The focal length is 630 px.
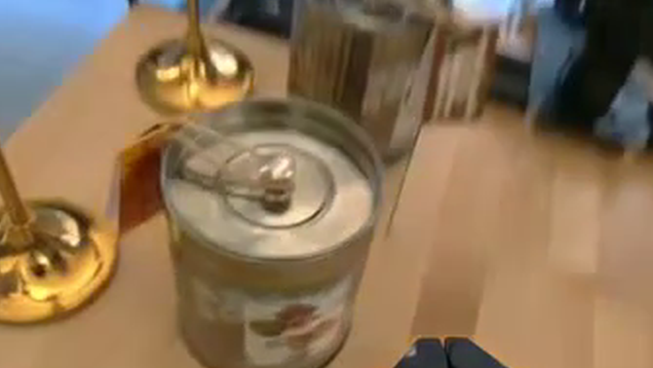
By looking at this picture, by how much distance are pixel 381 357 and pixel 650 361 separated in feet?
0.702

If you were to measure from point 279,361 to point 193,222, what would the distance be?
7.1 centimetres

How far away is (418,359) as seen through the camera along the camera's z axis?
3.61 inches

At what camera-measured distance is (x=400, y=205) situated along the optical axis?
538 mm

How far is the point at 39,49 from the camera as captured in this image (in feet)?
6.367

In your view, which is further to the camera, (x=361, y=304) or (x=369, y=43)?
(x=361, y=304)

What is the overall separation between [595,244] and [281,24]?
1.235 feet

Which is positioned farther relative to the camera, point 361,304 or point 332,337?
point 361,304

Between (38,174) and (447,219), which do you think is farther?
(447,219)

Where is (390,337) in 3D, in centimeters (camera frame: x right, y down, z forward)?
(4.7, 11.1, 44.6)

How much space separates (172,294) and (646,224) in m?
0.457

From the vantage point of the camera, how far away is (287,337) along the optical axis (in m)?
0.230

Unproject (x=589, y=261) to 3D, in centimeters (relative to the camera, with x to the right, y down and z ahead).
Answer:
(22.6, 6.6, 52.0)

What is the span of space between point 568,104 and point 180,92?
0.413 m

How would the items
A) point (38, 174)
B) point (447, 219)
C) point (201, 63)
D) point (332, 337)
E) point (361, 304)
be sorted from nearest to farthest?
point (332, 337), point (38, 174), point (201, 63), point (361, 304), point (447, 219)

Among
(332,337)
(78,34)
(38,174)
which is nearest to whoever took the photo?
(332,337)

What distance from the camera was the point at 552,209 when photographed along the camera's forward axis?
0.558 meters

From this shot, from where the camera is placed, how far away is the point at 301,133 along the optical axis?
23.6 centimetres

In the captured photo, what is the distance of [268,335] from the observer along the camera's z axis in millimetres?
227

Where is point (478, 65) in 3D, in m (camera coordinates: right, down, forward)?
(0.074, -0.057, 0.306)

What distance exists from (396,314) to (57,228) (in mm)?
257

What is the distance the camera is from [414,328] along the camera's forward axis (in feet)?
1.492

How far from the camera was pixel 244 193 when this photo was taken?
0.704ft
